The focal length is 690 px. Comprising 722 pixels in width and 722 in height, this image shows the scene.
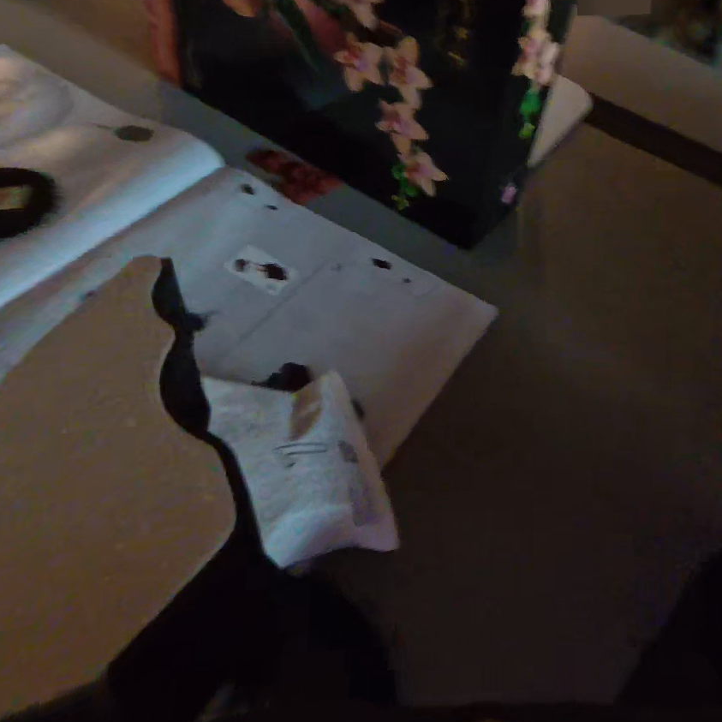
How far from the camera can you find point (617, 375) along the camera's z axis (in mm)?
354

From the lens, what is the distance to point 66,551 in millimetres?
78

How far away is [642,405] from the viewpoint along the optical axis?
1.125 ft

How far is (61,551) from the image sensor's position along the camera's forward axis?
3.07 inches

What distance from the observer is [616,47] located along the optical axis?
0.58 m

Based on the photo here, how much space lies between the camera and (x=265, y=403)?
1.032 ft

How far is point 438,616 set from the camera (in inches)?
11.08

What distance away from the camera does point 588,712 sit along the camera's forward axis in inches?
2.09

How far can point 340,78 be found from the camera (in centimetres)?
38.0
